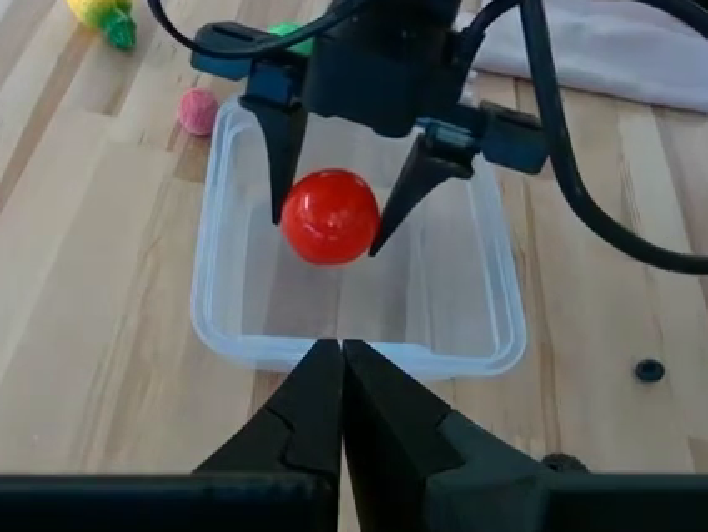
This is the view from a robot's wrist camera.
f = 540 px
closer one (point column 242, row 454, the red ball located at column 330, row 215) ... Point column 242, row 454.
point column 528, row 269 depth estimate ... 0.40 m.
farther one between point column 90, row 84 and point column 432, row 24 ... Point column 90, row 84.
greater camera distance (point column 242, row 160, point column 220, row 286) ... Point column 242, row 160.
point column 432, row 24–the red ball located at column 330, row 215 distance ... 0.11 m.
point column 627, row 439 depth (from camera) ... 0.35 m.
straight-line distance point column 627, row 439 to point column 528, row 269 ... 0.13 m.
